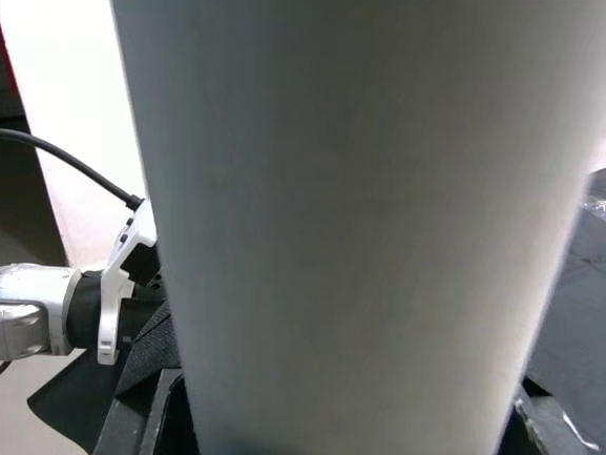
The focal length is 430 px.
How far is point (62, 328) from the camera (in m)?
0.274
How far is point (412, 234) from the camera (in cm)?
4.5
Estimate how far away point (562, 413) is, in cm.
6.5
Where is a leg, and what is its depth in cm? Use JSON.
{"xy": [354, 193], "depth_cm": 4.4}
